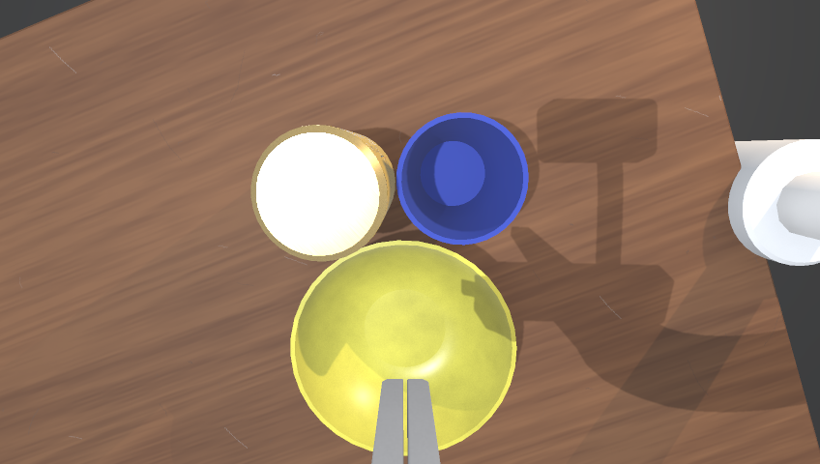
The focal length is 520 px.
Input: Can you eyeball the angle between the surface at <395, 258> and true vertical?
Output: Around 40°.
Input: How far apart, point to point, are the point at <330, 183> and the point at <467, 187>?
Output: Around 0.135 metres.
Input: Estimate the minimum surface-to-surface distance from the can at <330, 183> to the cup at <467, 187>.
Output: Around 0.004 metres.
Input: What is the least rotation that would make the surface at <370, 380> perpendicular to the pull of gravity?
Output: Around 37°.
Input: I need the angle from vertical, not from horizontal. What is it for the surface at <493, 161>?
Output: Around 8°.
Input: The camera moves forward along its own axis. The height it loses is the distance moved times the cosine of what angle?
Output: Around 9°.
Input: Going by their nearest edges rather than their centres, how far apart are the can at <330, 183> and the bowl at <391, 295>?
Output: Around 0.006 metres.
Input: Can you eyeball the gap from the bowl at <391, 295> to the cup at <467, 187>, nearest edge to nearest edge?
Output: Around 0.013 metres.
